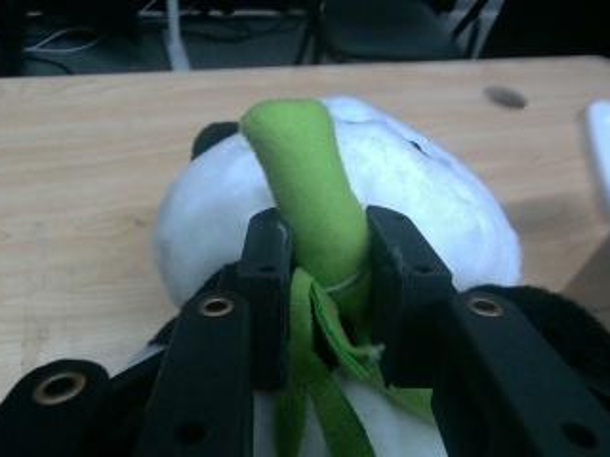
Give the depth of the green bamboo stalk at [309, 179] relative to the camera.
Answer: approximately 3.3 in
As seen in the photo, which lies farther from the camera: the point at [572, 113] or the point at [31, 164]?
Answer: the point at [572, 113]
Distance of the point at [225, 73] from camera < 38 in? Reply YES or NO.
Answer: YES
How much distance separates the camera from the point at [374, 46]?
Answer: approximately 37.9 in
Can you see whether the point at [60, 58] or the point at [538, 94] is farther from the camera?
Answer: the point at [60, 58]
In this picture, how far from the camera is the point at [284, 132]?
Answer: approximately 3.2 in
